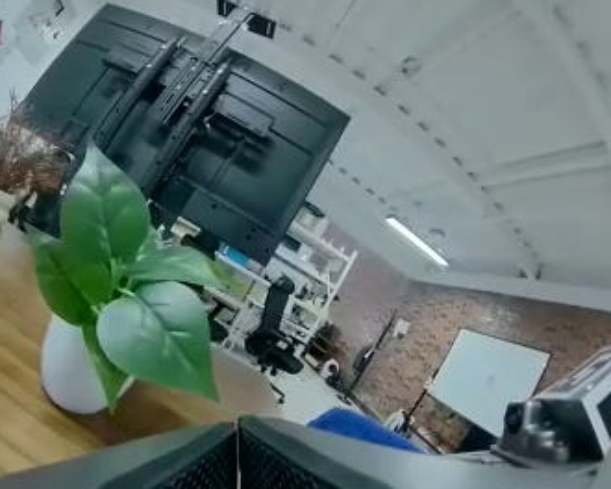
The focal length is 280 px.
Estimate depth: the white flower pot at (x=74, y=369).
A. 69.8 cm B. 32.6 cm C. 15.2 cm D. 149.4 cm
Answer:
C
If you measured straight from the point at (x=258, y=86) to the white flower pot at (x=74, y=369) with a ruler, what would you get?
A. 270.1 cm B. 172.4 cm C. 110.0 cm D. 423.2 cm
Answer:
C
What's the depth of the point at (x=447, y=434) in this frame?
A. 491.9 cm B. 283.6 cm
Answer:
B
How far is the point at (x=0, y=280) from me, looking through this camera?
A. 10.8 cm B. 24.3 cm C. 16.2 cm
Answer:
B
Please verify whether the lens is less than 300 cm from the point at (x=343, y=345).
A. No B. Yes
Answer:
A
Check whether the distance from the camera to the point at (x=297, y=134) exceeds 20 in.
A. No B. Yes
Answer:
B
